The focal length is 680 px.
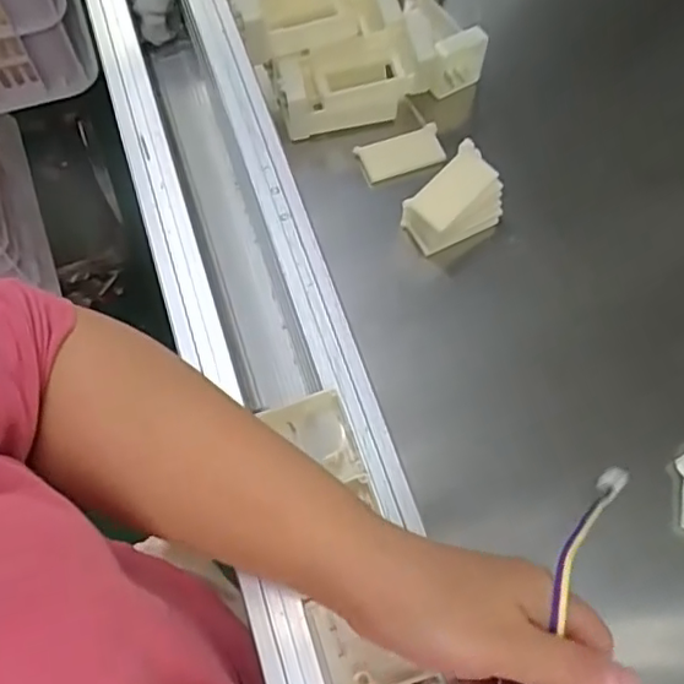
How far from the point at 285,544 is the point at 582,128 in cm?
152.2

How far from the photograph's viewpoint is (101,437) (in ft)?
0.874

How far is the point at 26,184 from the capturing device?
4.744ft

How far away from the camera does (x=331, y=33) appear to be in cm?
58.0

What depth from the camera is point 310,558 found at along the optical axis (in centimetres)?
26.8

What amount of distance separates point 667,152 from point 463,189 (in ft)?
4.483

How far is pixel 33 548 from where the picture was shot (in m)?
0.221

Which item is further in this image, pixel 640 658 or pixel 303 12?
pixel 640 658

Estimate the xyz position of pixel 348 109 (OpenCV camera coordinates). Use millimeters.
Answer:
(6, -207, 607)

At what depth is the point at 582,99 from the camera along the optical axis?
1.483m

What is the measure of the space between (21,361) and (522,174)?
1.509 m

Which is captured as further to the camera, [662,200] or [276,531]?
[662,200]

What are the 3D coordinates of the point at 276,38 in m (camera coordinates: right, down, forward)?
(-0.056, -0.258, 0.581)

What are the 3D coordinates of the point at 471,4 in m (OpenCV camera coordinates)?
(0.200, -0.522, 1.054)

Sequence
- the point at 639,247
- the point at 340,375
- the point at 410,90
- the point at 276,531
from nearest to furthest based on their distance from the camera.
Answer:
the point at 276,531 < the point at 340,375 < the point at 410,90 < the point at 639,247

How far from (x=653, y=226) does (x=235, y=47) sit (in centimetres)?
165.6

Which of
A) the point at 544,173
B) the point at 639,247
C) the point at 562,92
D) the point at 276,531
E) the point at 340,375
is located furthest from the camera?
the point at 639,247

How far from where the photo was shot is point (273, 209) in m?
0.446

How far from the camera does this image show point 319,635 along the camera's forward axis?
0.335m

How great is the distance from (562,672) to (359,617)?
7.7cm

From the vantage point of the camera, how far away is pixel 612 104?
151.5 centimetres

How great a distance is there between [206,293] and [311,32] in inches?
18.10

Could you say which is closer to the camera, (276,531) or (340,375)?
(276,531)
